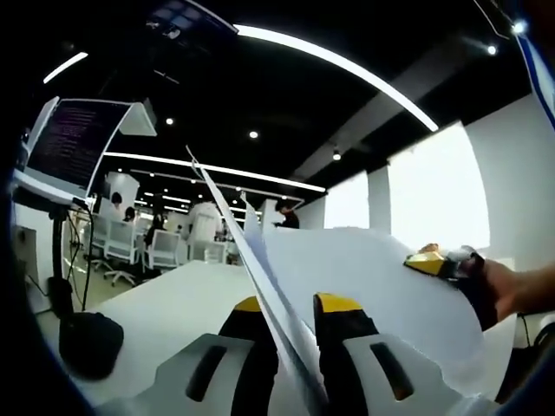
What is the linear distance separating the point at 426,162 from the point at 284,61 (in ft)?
8.48

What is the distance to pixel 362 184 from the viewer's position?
153.55 inches

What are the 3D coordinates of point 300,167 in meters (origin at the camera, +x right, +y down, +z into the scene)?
(0.132, -0.948, 4.254)

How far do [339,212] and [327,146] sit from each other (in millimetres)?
1908

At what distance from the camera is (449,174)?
1.93 metres

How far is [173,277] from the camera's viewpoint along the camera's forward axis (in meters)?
0.42

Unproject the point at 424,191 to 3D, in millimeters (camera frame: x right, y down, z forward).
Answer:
(2053, -253, 2375)

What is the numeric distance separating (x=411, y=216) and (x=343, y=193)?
2.13 m

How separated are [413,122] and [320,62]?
1768mm

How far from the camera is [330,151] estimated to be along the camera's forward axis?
3.38 metres

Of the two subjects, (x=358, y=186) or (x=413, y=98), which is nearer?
(x=413, y=98)

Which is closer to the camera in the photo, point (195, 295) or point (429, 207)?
point (195, 295)

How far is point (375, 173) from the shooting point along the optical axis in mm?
3532

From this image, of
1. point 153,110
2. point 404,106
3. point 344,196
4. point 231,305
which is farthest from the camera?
point 344,196

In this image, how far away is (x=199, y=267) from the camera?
0.72 m

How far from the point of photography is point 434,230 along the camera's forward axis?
2.10 metres

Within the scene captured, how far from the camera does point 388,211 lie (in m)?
3.04
